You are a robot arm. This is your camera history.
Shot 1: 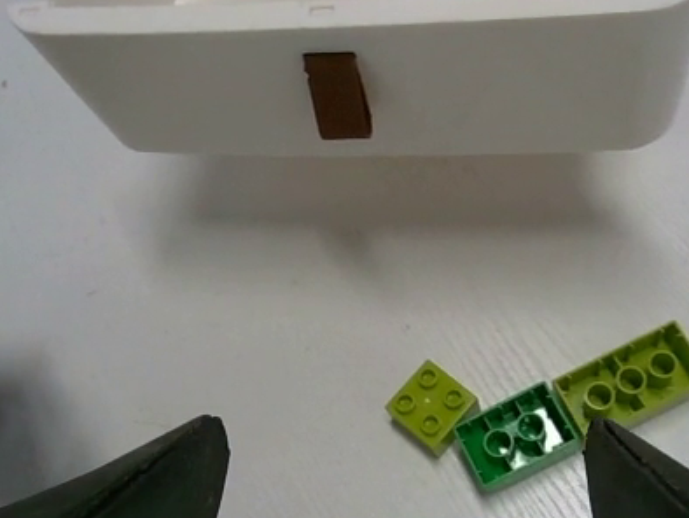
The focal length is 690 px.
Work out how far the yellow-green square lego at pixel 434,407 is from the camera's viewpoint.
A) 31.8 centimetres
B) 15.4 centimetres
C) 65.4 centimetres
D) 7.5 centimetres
A
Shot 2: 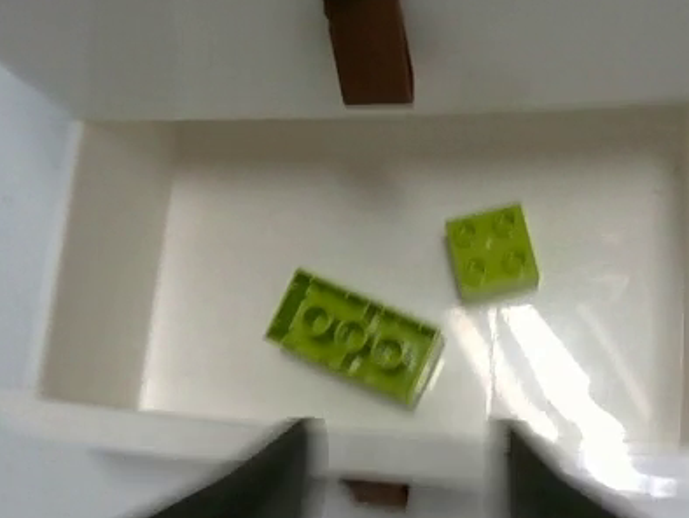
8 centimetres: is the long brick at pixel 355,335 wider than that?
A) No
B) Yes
A
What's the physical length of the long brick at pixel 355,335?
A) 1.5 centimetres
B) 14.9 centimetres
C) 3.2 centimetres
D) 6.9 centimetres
D
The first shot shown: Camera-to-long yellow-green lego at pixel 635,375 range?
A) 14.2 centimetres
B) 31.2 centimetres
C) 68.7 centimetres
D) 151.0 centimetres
B
